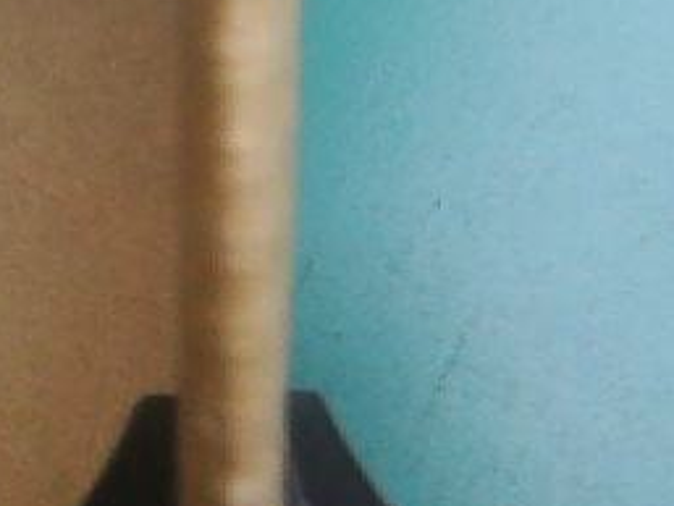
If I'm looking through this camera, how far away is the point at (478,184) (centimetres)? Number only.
37.1

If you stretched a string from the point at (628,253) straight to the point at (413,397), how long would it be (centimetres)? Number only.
7.0

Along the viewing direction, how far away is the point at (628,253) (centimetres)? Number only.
36.2

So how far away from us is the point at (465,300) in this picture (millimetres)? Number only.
363

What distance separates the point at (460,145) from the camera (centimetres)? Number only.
37.5

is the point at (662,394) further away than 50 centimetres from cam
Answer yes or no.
No

